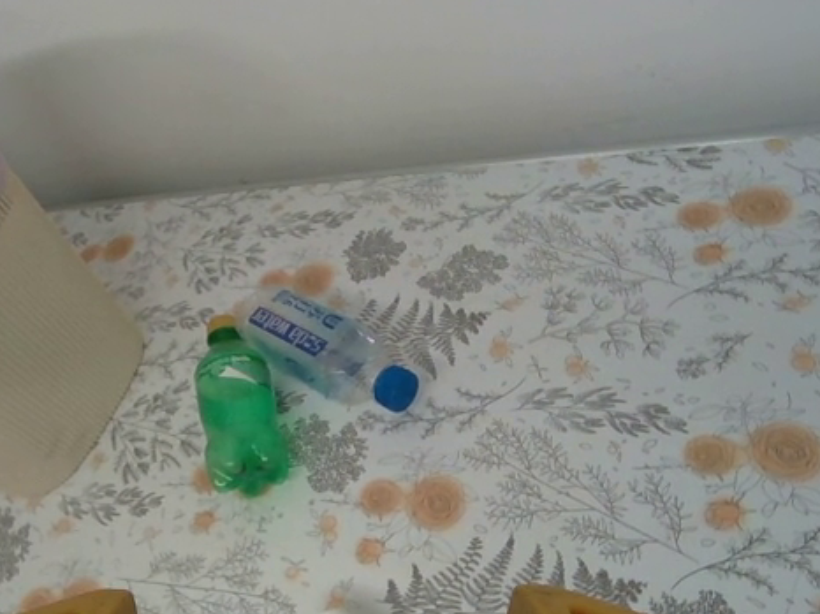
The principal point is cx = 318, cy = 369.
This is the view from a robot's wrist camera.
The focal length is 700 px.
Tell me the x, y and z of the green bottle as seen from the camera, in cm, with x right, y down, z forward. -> -5.0, 6.1, 49.8
